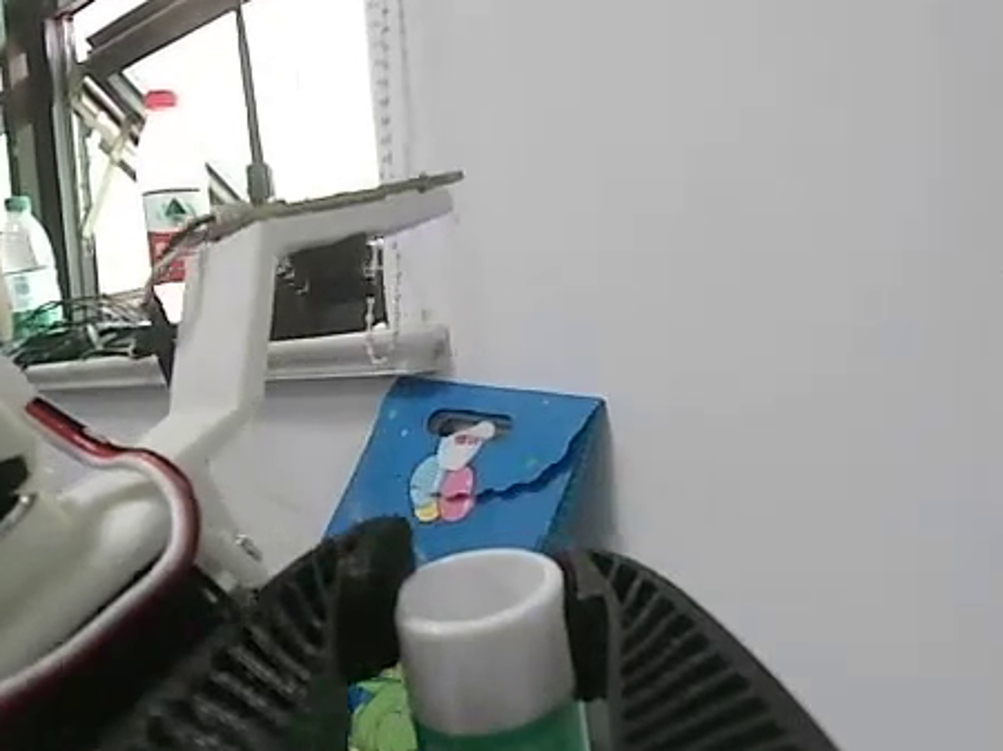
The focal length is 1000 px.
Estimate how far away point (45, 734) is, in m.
0.126
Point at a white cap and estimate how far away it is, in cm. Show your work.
Location: (484, 640)
Endpoints: (474, 551), (494, 733)
Size in the image = sqrt((494 - 474)**2 + (733 - 551)**2) = 183 px
True size ~ 2.1 cm
Distance from the camera = focal length * true size / size in the image = 1000 * 2.1 / 183 = 11.5 cm
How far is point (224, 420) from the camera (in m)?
0.148
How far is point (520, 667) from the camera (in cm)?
11.4
